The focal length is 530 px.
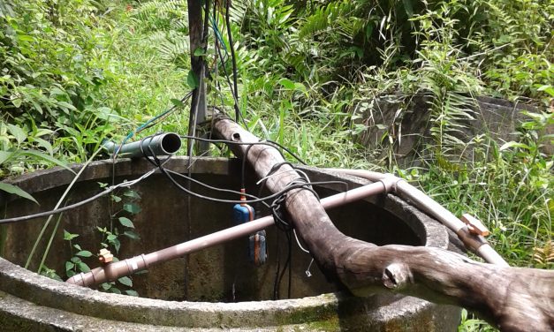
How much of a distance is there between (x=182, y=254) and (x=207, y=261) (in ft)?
3.39

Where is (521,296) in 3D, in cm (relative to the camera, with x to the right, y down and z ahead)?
(49, 26, 107)

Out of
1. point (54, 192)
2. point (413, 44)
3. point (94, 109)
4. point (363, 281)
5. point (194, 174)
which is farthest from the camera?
point (413, 44)

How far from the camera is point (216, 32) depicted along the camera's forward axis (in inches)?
123

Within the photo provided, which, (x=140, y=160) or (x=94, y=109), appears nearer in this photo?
(x=140, y=160)

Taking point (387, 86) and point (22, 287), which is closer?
point (22, 287)

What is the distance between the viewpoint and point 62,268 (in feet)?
8.66

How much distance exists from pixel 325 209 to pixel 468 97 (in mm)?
2238

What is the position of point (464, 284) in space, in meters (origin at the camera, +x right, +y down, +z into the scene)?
(0.42, 0.27, 1.19)

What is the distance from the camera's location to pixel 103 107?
404 centimetres

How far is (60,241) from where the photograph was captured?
8.55ft

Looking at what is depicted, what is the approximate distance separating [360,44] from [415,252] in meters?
4.35

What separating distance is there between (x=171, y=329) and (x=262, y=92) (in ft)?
13.4

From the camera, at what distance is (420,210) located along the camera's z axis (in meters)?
2.22

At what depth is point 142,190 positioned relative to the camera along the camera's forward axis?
290cm

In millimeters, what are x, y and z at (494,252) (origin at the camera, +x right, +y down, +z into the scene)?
(765, 306, 1877)

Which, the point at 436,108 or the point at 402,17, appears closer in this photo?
the point at 436,108

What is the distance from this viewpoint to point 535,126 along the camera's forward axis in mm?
3311

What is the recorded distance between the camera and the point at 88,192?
269cm

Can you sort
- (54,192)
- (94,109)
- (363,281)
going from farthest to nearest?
(94,109) > (54,192) > (363,281)

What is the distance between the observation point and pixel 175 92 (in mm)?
5387

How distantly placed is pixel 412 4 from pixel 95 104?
9.64 feet

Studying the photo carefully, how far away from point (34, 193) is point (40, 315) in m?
1.11
